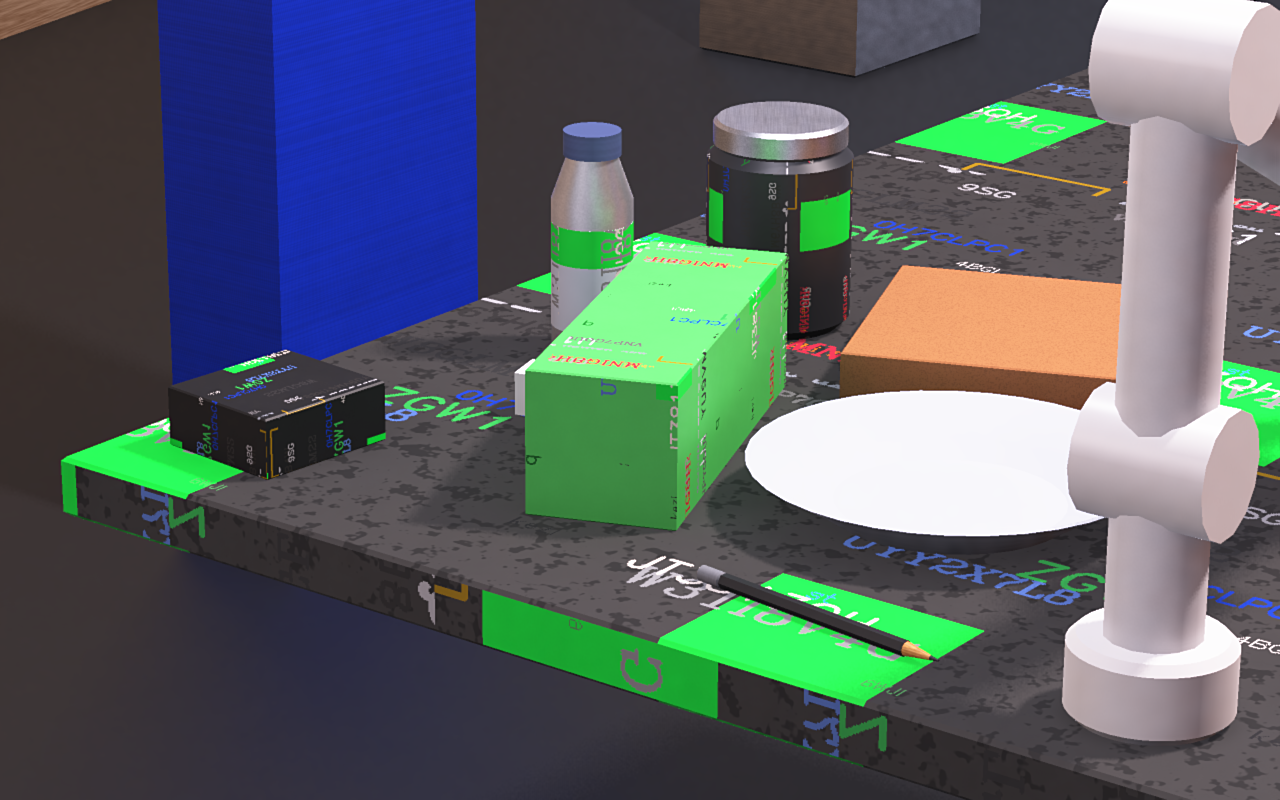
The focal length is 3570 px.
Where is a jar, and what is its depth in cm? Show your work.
Position in the image: (787, 201)
Opposite edges: (706, 218), (851, 222)
Size in pixels = sqrt((851 - 706)^2 + (222 - 218)^2) = 145 px
Actual size ≈ 7.6 cm
Depth = focal length * actual size / size in pixels = 3570 * 7.6 / 145 = 187.1 cm
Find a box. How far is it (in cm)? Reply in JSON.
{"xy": [655, 385], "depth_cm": 160.8}
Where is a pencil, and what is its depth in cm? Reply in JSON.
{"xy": [811, 613], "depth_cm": 152.6}
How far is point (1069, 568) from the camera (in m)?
1.59
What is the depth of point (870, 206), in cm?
212.5
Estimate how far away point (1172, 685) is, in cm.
140.2
